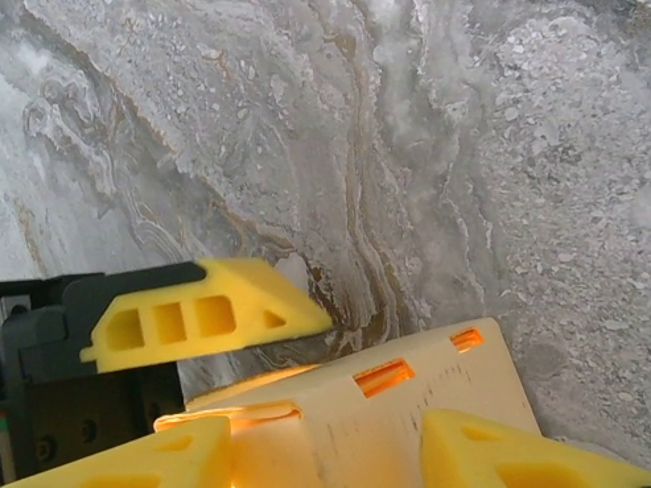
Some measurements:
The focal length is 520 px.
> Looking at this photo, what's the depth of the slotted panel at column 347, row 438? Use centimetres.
9.5 centimetres
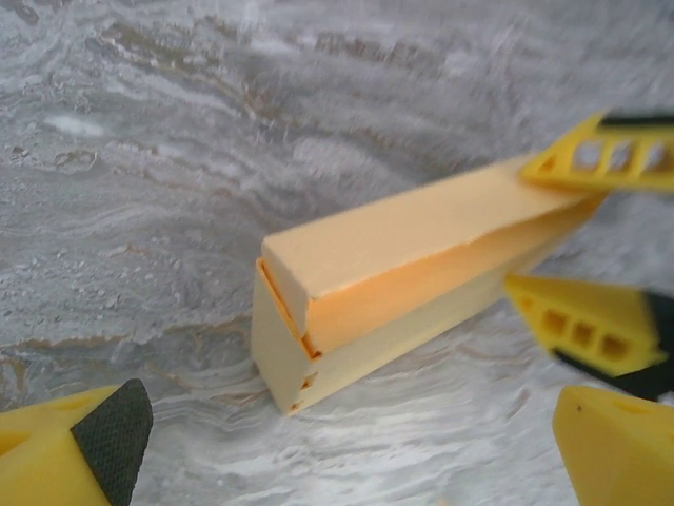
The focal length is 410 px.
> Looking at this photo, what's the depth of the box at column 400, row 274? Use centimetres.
13.2 centimetres
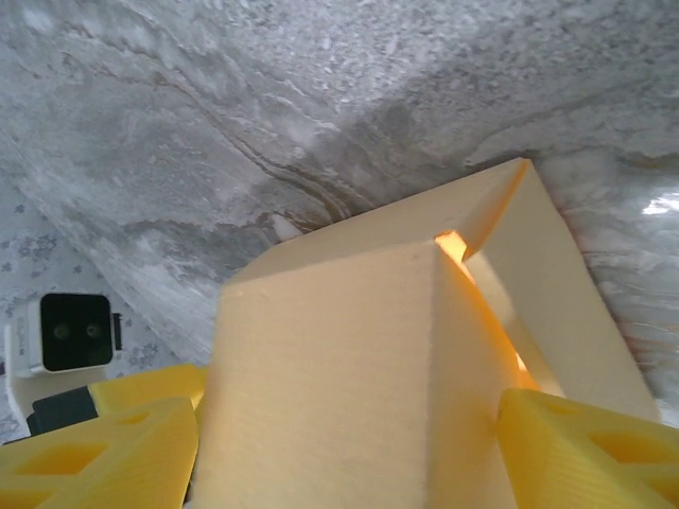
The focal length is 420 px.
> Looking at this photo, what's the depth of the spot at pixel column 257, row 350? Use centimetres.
13.8 centimetres
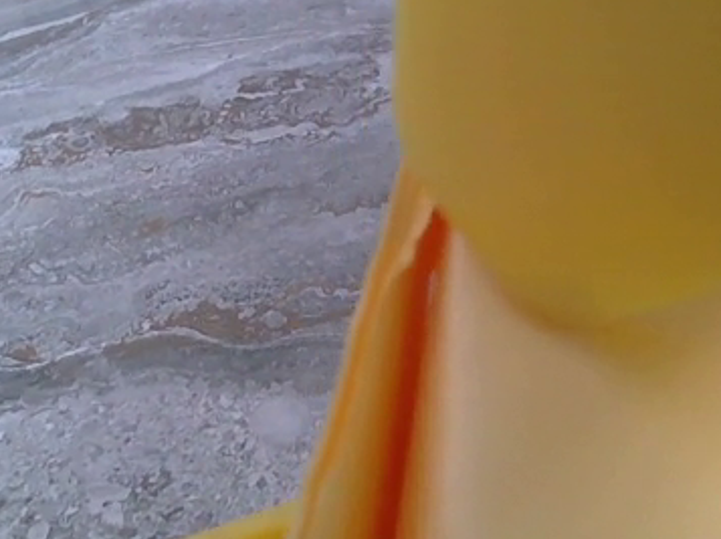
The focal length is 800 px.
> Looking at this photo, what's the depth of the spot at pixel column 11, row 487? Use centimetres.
15.0 centimetres
